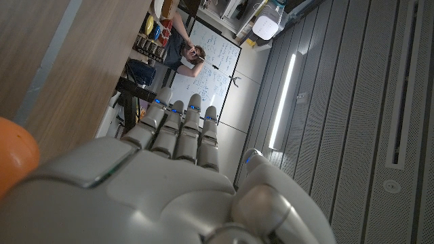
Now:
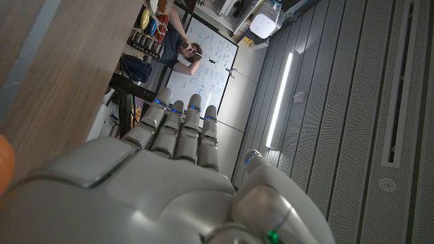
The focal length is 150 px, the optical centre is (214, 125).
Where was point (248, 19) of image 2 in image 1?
[251, 21]
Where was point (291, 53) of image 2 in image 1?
[294, 54]
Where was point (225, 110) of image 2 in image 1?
[228, 112]
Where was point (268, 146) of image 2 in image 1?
[272, 147]
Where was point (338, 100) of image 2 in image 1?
[342, 101]
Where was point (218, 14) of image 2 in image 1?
[221, 17]
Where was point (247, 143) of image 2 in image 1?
[250, 144]
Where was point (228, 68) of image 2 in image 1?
[231, 70]
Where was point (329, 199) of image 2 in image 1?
[332, 201]
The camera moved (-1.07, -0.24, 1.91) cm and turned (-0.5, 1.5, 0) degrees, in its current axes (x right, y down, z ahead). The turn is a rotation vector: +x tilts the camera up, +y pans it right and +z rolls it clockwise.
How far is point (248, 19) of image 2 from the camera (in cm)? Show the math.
In image 1: (251, 21)
Lens distortion: small, but non-square pixels can throw off triangulation
Depth by eye ~ 215.9 cm
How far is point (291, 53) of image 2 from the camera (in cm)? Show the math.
In image 1: (294, 54)
Lens distortion: small, but non-square pixels can throw off triangulation
Depth by eye ~ 201.4 cm
